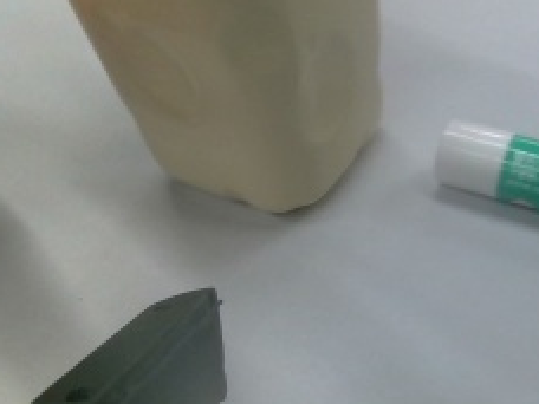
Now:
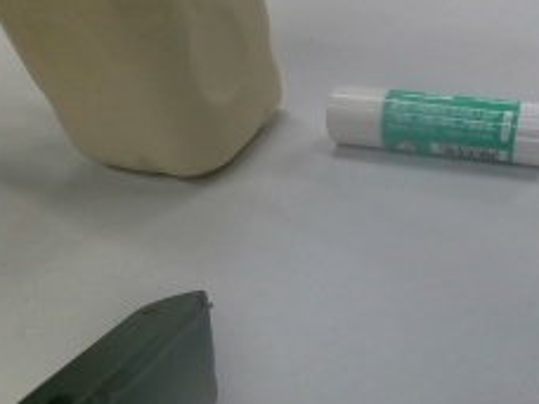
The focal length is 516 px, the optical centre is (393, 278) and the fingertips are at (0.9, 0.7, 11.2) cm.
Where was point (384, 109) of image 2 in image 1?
[505, 159]
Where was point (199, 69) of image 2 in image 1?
[304, 110]
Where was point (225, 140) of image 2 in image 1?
[321, 179]
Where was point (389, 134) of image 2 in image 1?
[506, 189]
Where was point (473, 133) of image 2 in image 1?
out of view
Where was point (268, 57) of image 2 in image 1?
[374, 78]
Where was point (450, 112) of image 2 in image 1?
out of view
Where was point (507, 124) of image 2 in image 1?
out of view
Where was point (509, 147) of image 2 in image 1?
out of view
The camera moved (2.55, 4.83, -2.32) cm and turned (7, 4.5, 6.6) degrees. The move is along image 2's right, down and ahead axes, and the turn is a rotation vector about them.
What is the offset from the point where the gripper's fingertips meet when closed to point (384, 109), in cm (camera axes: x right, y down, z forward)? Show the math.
In image 1: (505, 159)
Lens distortion: small
With the camera's turn undone = (505, 159) rotated by (-7, -4.5, -6.6) degrees = (451, 216)
Disparity in y = 216 - 109 = 107 px
Pixels from centre = 216 - 278 = -62 px
Depth = (focal length · move down - pixels from centre · move ahead) / disparity = (516 · 4.83 - (-62) · (-2.32)) / 107 = (2492.28 - 143.84) / 107 = 2348.44 / 107 = 21.9 cm
Right of the camera = (x - centre x) · depth / focal length = (384 - 393) · 21.9 / 516 = -0.4 cm
Down from the camera = (y - centre y) · depth / focal length = (109 - 278) · 21.9 / 516 = -7.2 cm
Offset = (right, down, depth) - fingertips = (-0.4, -7.2, 21.9) - (0.9, 0.7, 11.2) = (-1.3, -7.9, 10.7) cm
Would the fingertips close on that exact spot? no
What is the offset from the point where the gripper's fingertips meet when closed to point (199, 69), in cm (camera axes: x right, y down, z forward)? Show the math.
In image 1: (304, 110)
Lens distortion: small
With the camera's turn undone = (304, 110) rotated by (-7, -4.5, -6.6) degrees = (250, 188)
Disparity in y = 188 - 69 = 119 px
Pixels from centre = 188 - 278 = -90 px
Depth = (focal length · move down - pixels from centre · move ahead) / disparity = (516 · 4.83 - (-90) · (-2.32)) / 119 = (2492.28 - 208.8) / 119 = 2283.48 / 119 = 19.2 cm
Right of the camera = (x - centre x) · depth / focal length = (199 - 393) · 19.2 / 516 = -7.2 cm
Down from the camera = (y - centre y) · depth / focal length = (69 - 278) · 19.2 / 516 = -7.8 cm
Offset = (right, down, depth) - fingertips = (-7.2, -7.8, 19.2) - (0.9, 0.7, 11.2) = (-8.1, -8.5, 8.0) cm
Would the fingertips close on that exact spot? no
